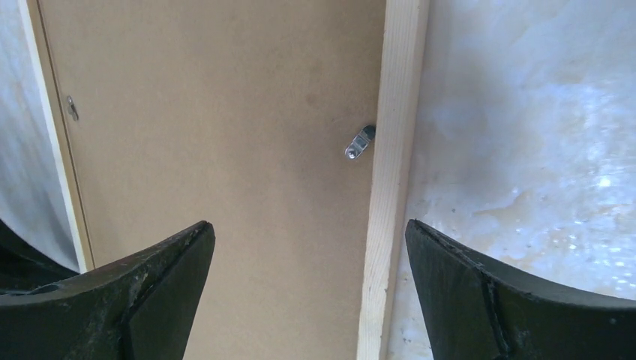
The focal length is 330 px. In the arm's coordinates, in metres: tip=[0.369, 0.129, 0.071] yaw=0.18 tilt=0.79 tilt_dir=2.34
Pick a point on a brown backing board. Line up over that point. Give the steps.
Brown backing board: pixel (221, 88)
Going straight down, the gripper lands at: (352, 199)
Error right in the picture ≈ -0.094 m
Error up in the picture ≈ 0.065 m
Picture right, in the arm's axes = (cos(yaw), sin(yaw)) = (cos(0.18), sin(0.18)) = (0.984, 0.179)
Picture up, in the arm's axes = (-sin(yaw), cos(yaw)) = (-0.179, 0.984)
Move = error right × picture right + error up × picture up = -0.094 × (0.984, 0.179) + 0.065 × (-0.179, 0.984) = (-0.104, 0.047) m
Target = tip + move = (0.369, 0.129) + (-0.104, 0.047) = (0.265, 0.176) m
Length of the move = √((-0.104)² + 0.047²) = 0.114 m
Lined up to begin with (within 0.02 m)? 0.114 ≥ 0.02, so no
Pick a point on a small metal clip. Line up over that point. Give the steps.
Small metal clip: pixel (363, 139)
Going straight down, the gripper lands at: (352, 199)
Error right in the picture ≈ 0.007 m
Error up in the picture ≈ 0.036 m
Picture right, in the arm's axes = (cos(yaw), sin(yaw)) = (cos(0.18), sin(0.18)) = (0.984, 0.179)
Picture up, in the arm's axes = (-sin(yaw), cos(yaw)) = (-0.179, 0.984)
Move = error right × picture right + error up × picture up = 0.007 × (0.984, 0.179) + 0.036 × (-0.179, 0.984) = (0.000, 0.037) m
Target = tip + move = (0.369, 0.129) + (0.000, 0.037) = (0.369, 0.166) m
Length of the move = √(0.000² + 0.037²) = 0.037 m
Lined up to begin with (within 0.02 m)? 0.037 ≥ 0.02, so no
